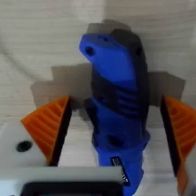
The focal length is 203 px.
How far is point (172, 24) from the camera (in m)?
0.159
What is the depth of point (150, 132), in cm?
23.1
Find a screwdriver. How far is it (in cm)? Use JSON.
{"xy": [116, 101], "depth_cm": 15.6}
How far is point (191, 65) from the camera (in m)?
0.181
